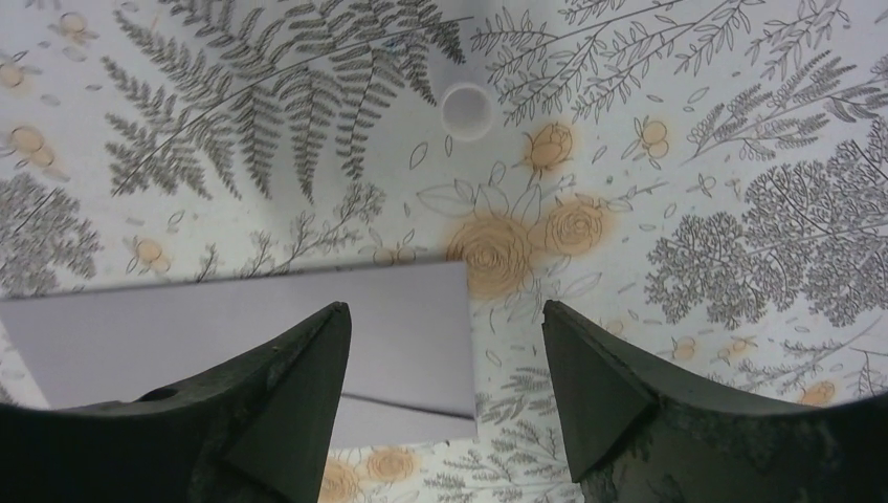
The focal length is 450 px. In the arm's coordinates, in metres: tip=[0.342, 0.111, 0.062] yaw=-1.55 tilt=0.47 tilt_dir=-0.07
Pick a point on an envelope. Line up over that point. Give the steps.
Envelope: pixel (112, 343)
Where the gripper would land: (441, 242)
Gap right in the image ≈ -0.161 m
Gap up in the image ≈ -0.049 m
Image right, in the arm's axes = (cos(yaw), sin(yaw)) = (cos(-1.55), sin(-1.55)) = (0.021, -1.000)
Image up, in the arm's axes = (-sin(yaw), cos(yaw)) = (1.000, 0.021)
Move = gap right · image right + gap up · image up = -0.161 · (0.021, -1.000) + (-0.049) · (1.000, 0.021) = (-0.052, 0.160) m
New position = tip + move = (0.342, 0.111) + (-0.052, 0.160) = (0.290, 0.271) m
Length of the move = √((-0.052)² + 0.160²) = 0.168 m
Lined up before the move (within 0.02 m)? 0.168 ≥ 0.02, so no
